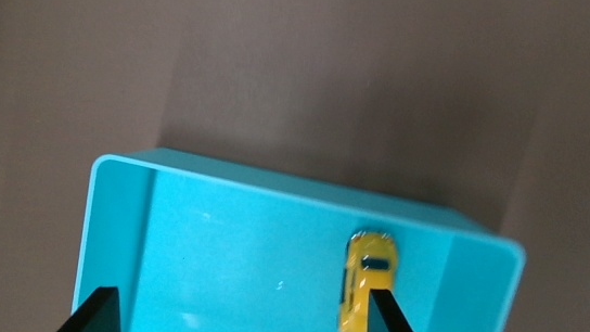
Q1. Which way must you shift to be aligned with the yellow beetle car: left or right? Reply in plain English.
A1. To grasp the yellow beetle car, the jaws have to slide right.

Q2. State the lateral offset of the teal bin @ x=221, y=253 with respect to the gripper tips. Reply in plain English.
A2. Compared with the fingertips, the teal bin sits off to the side by 4.0cm left.

Q3. fingertips to the yellow beetle car, forward component along the gripper's axis only? Reply in plain English.
A3. The approach-axis offset between the TCP and the yellow beetle car is 20.8cm.

